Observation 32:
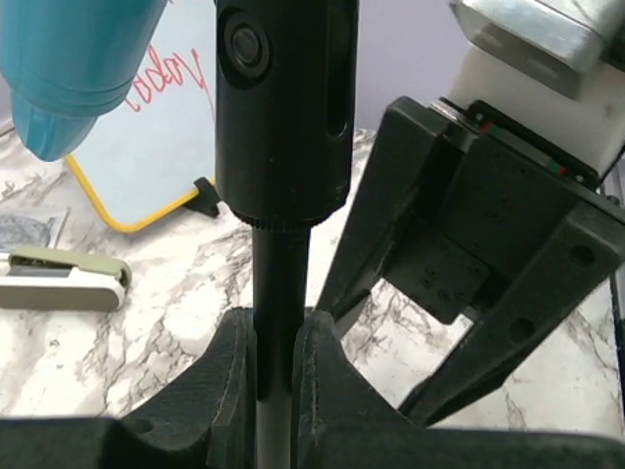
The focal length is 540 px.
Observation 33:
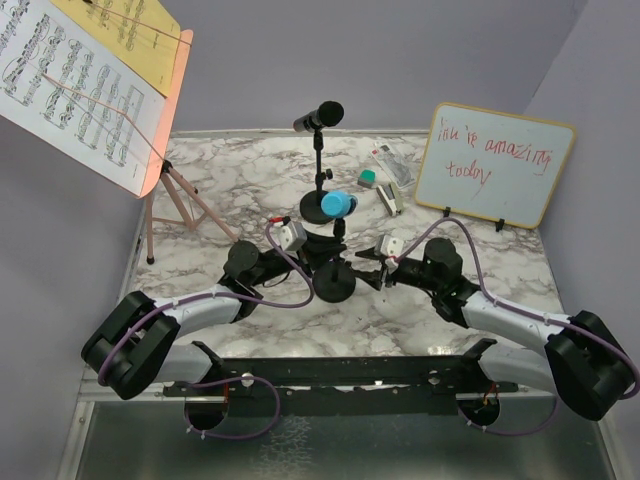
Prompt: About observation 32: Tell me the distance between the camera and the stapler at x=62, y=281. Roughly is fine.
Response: From the lens, the stapler at x=62, y=281 is about 425mm away.

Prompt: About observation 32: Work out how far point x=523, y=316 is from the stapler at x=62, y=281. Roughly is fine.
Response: Between point x=523, y=316 and the stapler at x=62, y=281, the distance is 362mm.

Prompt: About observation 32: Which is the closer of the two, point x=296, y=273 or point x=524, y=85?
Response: Between point x=296, y=273 and point x=524, y=85, the one closer to the camera is point x=296, y=273.

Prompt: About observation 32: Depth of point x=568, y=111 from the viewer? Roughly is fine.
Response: Point x=568, y=111 appears at a camera distance of 174mm.

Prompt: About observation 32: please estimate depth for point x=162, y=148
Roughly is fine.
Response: Relative to the camera, point x=162, y=148 sits at a depth of 529mm.

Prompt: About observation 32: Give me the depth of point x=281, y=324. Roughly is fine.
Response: Point x=281, y=324 appears at a camera distance of 115mm.

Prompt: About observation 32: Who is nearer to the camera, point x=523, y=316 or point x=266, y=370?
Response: When point x=523, y=316 and point x=266, y=370 are compared by distance to the camera, the closer is point x=266, y=370.

